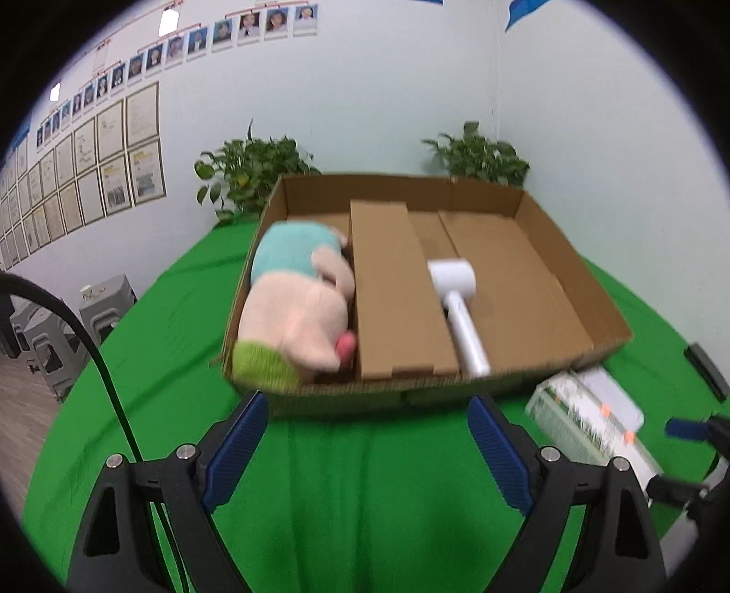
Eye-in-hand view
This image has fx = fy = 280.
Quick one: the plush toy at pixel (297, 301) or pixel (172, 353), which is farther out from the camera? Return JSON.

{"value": "pixel (172, 353)"}

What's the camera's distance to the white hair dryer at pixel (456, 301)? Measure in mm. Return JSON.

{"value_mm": 289}

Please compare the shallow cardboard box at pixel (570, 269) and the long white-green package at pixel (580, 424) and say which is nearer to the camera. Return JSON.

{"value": "long white-green package"}

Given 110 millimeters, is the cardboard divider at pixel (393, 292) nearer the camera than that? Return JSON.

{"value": false}

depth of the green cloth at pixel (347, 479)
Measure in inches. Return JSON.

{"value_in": 7.3}

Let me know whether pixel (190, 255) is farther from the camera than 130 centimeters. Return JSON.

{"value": false}

